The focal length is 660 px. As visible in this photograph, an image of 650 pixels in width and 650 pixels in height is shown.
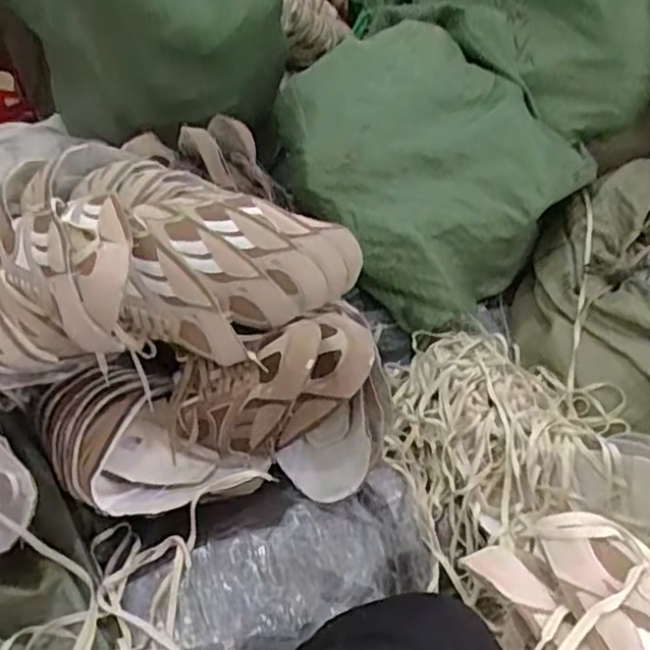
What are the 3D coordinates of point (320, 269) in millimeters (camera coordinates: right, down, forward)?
(-5, -66, 787)

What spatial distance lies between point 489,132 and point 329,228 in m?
0.437

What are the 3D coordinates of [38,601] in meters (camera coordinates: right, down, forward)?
(-0.287, 0.277, 0.661)

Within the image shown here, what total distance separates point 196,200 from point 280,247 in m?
0.117

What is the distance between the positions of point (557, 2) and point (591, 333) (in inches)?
26.45

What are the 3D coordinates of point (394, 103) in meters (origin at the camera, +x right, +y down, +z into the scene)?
(0.115, -0.364, 1.084)

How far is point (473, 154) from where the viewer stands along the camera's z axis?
3.519ft

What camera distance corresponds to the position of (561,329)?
3.397 feet

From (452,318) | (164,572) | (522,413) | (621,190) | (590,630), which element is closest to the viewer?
(590,630)

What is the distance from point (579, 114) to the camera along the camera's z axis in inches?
51.02

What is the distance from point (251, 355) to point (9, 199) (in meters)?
0.427

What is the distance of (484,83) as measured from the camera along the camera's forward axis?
1.104 metres

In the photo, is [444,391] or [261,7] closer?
[444,391]

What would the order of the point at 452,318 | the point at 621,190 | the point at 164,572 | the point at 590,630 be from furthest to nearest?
the point at 621,190 > the point at 452,318 > the point at 164,572 > the point at 590,630

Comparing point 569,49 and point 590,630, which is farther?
point 569,49

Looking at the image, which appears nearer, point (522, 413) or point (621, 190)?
point (522, 413)

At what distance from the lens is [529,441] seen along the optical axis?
81.6 centimetres

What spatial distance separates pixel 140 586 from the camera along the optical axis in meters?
0.691

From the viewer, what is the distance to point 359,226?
41.98 inches

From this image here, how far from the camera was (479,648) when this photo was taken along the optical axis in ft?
1.276

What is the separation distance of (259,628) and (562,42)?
1166 millimetres

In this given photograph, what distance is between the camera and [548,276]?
112.1 cm

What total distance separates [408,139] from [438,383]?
407 mm
